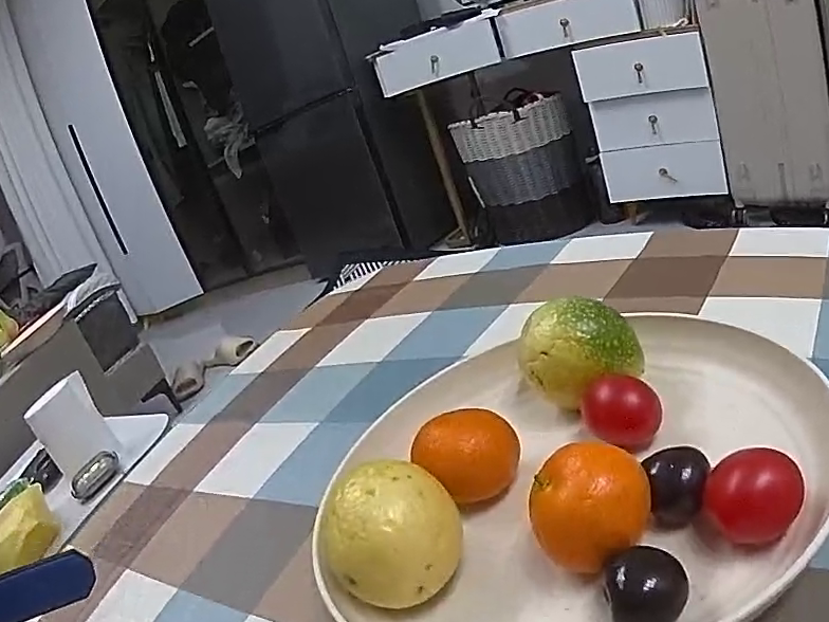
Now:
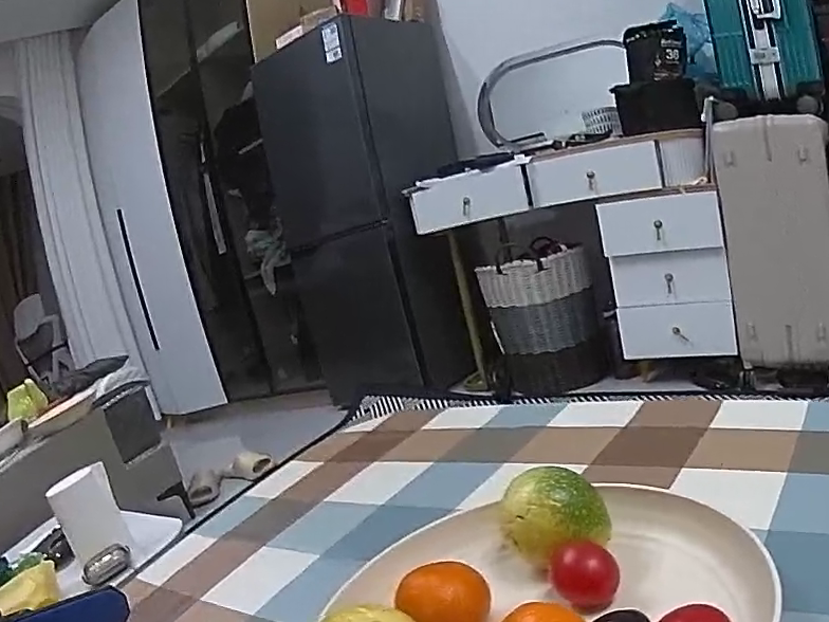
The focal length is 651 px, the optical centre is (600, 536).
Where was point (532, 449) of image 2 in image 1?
[537, 288]
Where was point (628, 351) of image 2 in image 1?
[614, 195]
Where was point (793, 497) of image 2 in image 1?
out of view
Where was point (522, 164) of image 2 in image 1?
[491, 17]
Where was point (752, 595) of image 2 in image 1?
[814, 427]
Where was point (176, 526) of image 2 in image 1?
[162, 421]
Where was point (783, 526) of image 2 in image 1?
[827, 354]
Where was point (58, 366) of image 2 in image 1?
[27, 291]
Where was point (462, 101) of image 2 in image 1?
out of view
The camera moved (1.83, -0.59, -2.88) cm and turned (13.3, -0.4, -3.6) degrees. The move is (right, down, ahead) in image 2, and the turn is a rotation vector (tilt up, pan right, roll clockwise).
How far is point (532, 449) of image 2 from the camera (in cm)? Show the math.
Match in image 1: (537, 288)
Lens distortion: too large to triangulate
Depth ≈ 46.6 cm
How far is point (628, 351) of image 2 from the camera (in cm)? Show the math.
Match in image 1: (614, 195)
Lens distortion: too large to triangulate
Depth ≈ 186.7 cm
